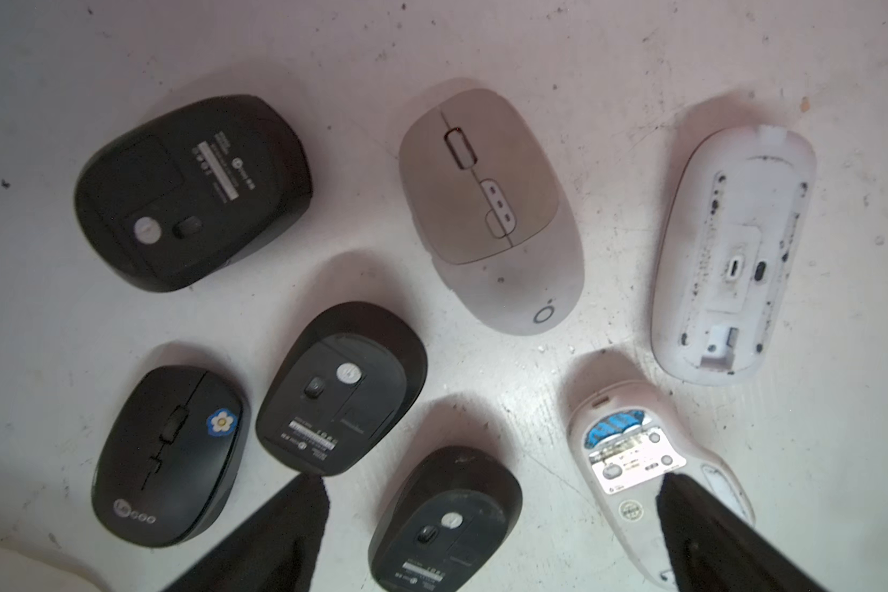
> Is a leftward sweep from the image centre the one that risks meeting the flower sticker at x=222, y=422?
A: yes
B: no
A: yes
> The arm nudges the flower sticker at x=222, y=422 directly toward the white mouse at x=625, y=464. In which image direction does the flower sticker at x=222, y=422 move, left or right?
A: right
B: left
A: right
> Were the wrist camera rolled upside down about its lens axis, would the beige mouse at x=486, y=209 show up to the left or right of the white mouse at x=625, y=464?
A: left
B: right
B: right
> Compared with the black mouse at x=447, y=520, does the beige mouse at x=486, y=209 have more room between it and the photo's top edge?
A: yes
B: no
B: no
